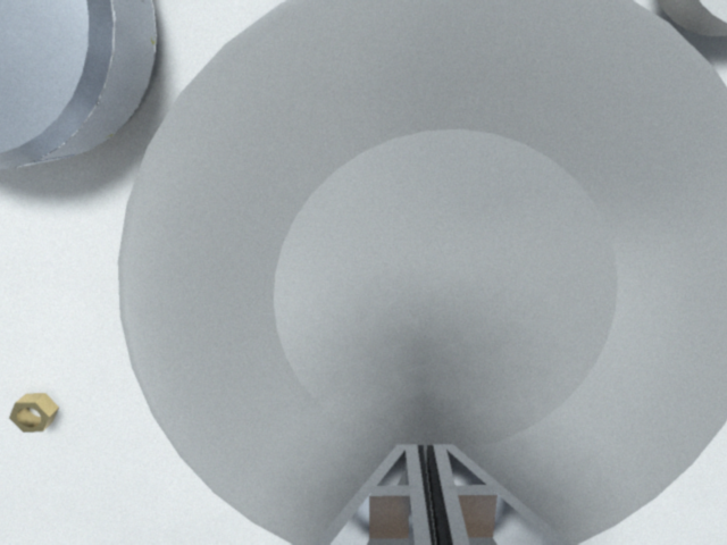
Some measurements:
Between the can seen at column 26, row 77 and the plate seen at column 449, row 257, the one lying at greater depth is the plate.
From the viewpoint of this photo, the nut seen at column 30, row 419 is 208 mm away.
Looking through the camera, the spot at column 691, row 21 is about 152 mm away.
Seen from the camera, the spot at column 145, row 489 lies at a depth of 221 mm.
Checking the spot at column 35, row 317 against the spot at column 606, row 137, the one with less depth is the spot at column 606, row 137.
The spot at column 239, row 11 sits 163 mm from the camera.
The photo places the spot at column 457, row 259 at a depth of 182 mm.
